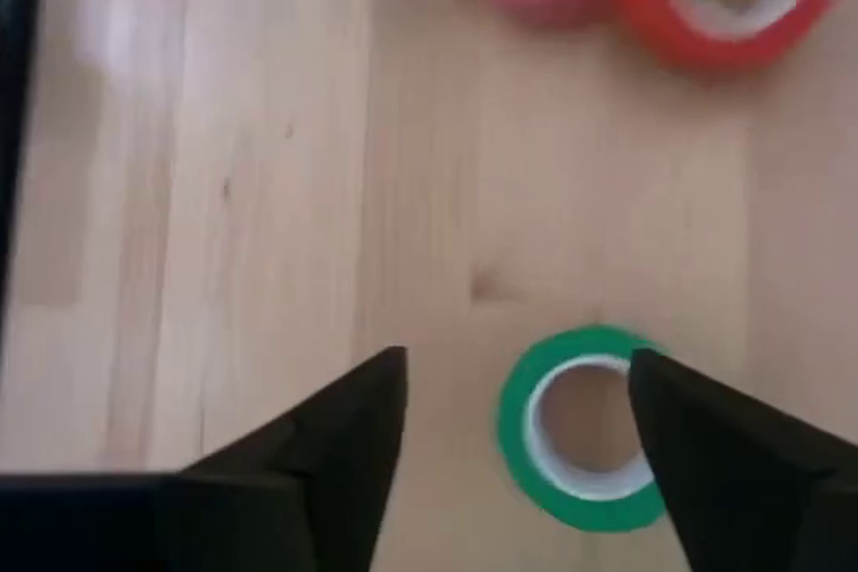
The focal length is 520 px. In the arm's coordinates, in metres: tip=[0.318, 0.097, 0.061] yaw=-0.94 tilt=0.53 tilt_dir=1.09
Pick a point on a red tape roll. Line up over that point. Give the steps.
Red tape roll: at (703, 37)
Going straight down, the gripper lands at: (552, 366)
Error right in the image ≈ 0.046 m
Error up in the image ≈ 0.097 m
Image right, in the arm's axes = (cos(yaw), sin(yaw)) = (cos(-0.94), sin(-0.94)) = (0.590, -0.808)
Image up, in the arm's axes = (-sin(yaw), cos(yaw)) = (0.808, 0.590)
Move = error right × image right + error up × image up = 0.046 × (0.590, -0.808) + 0.097 × (0.808, 0.590) = (0.106, 0.020) m
Goal = tip + move = (0.318, 0.097) + (0.106, 0.020) = (0.424, 0.117) m
Distance to move = √(0.106² + 0.020²) = 0.108 m
Lined up before moving (within 0.02 m)? 0.108 ≥ 0.02, so no
